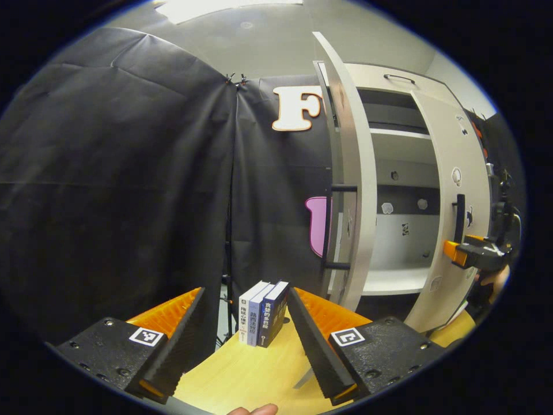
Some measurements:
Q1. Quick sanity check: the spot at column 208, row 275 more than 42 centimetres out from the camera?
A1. yep

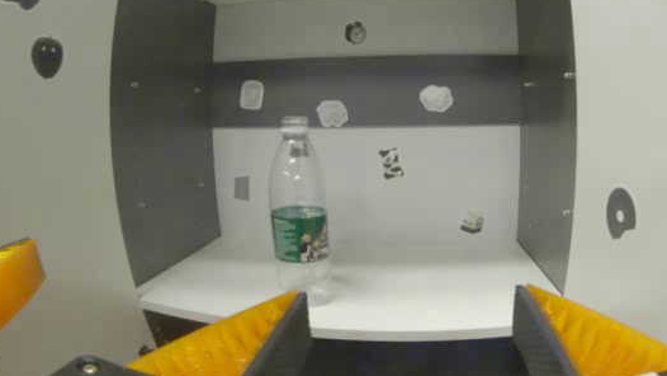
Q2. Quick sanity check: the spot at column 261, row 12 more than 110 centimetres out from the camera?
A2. nope

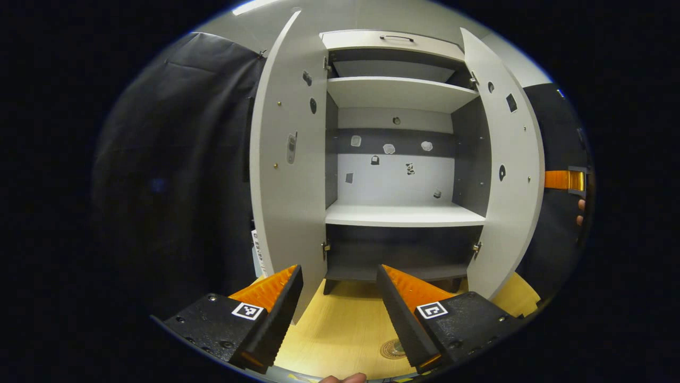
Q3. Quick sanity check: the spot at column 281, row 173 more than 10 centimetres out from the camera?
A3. yep

